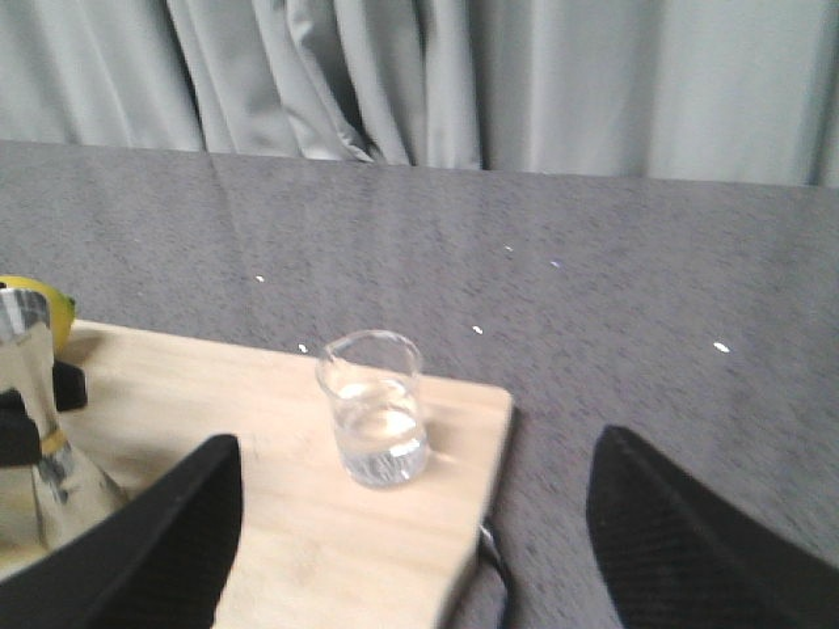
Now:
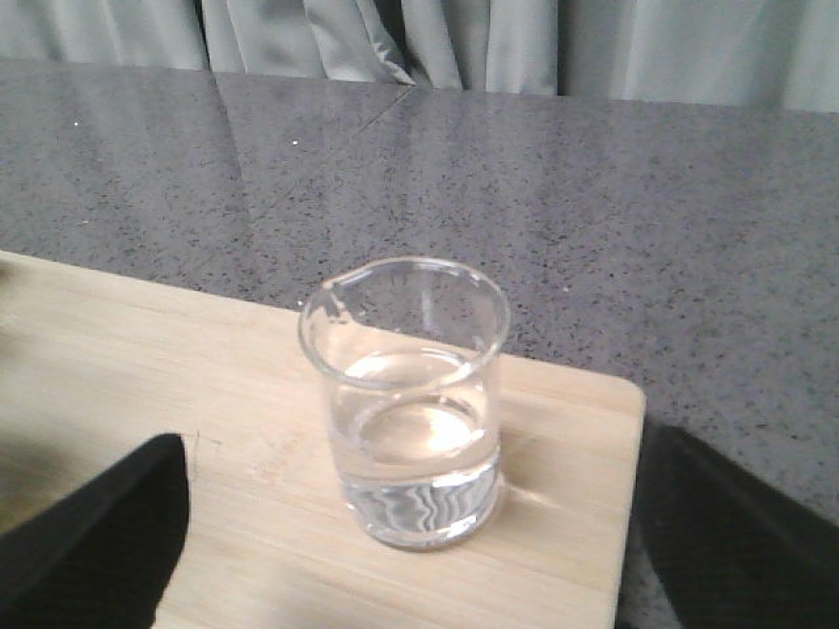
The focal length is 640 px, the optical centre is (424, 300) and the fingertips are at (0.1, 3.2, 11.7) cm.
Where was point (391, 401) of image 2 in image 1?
[365, 409]
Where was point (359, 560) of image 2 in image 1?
[353, 496]
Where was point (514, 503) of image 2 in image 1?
[434, 461]
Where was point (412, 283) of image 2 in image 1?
[373, 345]
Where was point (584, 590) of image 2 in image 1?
[469, 502]
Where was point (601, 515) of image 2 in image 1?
[480, 464]
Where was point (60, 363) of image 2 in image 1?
[159, 399]
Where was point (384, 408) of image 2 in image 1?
[361, 413]
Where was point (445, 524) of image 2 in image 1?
[397, 475]
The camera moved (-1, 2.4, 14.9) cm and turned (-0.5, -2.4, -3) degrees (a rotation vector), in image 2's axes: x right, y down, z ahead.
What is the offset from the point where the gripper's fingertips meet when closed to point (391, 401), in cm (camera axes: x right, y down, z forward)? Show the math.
Match in image 1: (365, 409)
Lens distortion: small
Without the rotation = (365, 409) rotated by (0.5, 2.4, 3) degrees = (387, 400)
Parallax in x = 387 - 391 = -4 px, too small to triangulate
Depth by eye ≈ 14.7 cm
Right of the camera = (x - centre x) * depth / focal length = (391 - 424) * 14.7 / 640 = -0.8 cm
Down from the camera = (y - centre y) * depth / focal length = (401 - 300) * 14.7 / 640 = 2.3 cm
Offset = (right, down, depth) - fingertips = (-0.8, 2.3, 14.7) - (0.1, 3.2, 11.7) = (-0.9, -0.9, 3.0) cm
Between the fingers? no
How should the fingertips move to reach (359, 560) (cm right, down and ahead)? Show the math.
Match in image 1: (353, 496)
Lens distortion: small
Without the rotation = (353, 496) rotated by (0.5, 2.4, 3) degrees = (370, 486)
Parallax in y = 486 - 560 = -74 px
Pixels from centre = 486 - 300 = 186 px
Depth = (focal length * move down - pixels from centre * move ahead) / parallax = (640 * 2.4 - 186 * 14.9) / (-74) = (1536 - 2771.4) / (-74) = -1235.4 / (-74) = 16.7 cm
Right of the camera = (x - centre x) * depth / focal length = (359 - 424) * 16.7 / 640 = -1.7 cm
Down from the camera = (y - centre y) * depth / focal length = (560 - 300) * 16.7 / 640 = 6.8 cm
Offset = (right, down, depth) - fingertips = (-1.7, 6.8, 16.7) - (0.1, 3.2, 11.7) = (-1.8, 3.6, 5.0) cm
Between the fingers? no
